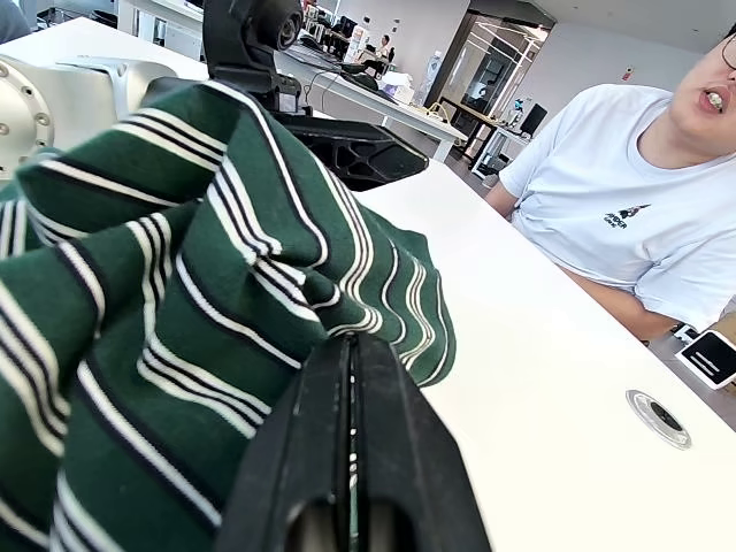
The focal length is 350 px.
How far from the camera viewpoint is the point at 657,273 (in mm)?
643

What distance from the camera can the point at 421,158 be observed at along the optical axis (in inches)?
7.02

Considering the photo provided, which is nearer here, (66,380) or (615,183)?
(66,380)

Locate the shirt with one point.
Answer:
[174, 289]

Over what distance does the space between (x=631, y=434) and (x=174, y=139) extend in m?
0.347

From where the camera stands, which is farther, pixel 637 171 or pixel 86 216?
pixel 637 171

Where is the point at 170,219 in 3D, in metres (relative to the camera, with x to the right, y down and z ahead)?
(-0.046, -0.020, 0.084)

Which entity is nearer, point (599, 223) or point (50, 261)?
point (50, 261)

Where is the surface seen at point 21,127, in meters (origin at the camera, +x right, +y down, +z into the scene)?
(-0.161, -0.083, 0.161)

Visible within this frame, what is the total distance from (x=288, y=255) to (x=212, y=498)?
0.056 m

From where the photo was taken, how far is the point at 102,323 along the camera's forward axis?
76 mm

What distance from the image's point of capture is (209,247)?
0.264ft

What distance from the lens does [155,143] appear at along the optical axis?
0.086m

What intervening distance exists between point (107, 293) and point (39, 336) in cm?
1.4

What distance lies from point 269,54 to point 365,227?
0.125 meters

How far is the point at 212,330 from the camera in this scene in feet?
0.269

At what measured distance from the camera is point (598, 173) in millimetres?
681

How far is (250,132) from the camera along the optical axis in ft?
0.293
